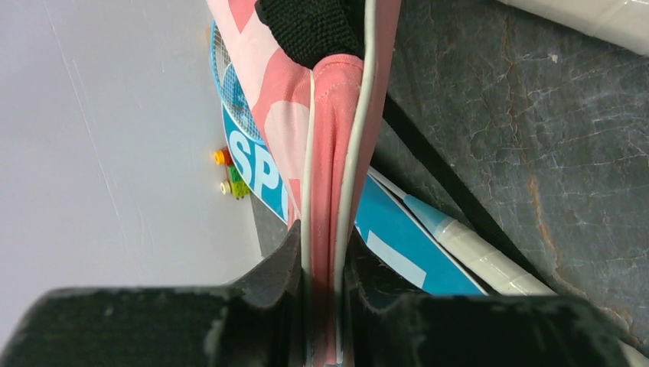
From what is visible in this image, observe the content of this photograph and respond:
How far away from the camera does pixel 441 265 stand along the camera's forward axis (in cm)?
30.4

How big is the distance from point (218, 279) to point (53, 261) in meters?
0.293

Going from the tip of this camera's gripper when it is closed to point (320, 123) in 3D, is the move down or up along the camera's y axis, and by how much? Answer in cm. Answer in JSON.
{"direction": "up", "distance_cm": 3.5}

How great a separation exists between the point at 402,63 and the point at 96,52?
19.64 inches

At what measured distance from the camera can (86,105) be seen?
52.4cm

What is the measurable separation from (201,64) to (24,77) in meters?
0.255

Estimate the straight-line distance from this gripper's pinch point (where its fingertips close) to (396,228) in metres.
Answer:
0.207

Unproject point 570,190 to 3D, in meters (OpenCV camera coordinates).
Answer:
(0.159, 0.004, 0.216)

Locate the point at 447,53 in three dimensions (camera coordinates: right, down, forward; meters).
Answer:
(0.092, -0.103, 0.257)

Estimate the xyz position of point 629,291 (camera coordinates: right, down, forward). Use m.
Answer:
(0.188, 0.067, 0.206)

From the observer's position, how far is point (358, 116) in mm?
87

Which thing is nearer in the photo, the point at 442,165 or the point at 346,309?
the point at 346,309

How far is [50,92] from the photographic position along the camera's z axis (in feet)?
1.626

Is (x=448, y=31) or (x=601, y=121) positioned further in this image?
(x=448, y=31)

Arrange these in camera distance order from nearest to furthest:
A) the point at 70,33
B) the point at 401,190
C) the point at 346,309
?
the point at 346,309 < the point at 401,190 < the point at 70,33

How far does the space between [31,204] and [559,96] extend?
68.3 cm

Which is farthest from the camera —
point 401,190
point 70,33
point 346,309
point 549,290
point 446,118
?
point 70,33

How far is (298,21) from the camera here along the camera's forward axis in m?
0.091

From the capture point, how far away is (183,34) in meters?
0.586

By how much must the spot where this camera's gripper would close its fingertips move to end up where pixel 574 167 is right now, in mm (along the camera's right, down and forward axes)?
(159, -29, 62)

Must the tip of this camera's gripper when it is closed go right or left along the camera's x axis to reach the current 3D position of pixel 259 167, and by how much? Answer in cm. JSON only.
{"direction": "left", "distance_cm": 11.8}

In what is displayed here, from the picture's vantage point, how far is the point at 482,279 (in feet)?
0.875

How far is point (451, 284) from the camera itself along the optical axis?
300 millimetres

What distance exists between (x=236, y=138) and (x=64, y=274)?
14.52 inches

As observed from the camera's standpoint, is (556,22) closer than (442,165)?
Yes

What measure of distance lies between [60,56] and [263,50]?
22.11 inches

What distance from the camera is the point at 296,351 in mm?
74
